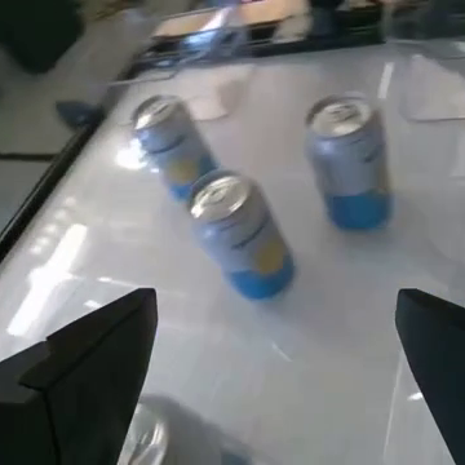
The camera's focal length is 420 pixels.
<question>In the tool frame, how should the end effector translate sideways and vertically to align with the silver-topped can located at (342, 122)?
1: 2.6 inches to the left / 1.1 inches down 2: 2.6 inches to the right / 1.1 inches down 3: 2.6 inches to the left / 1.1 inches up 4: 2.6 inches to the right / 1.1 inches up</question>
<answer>4</answer>
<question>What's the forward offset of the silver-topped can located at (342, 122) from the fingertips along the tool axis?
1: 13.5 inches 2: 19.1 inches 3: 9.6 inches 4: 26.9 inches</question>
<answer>3</answer>
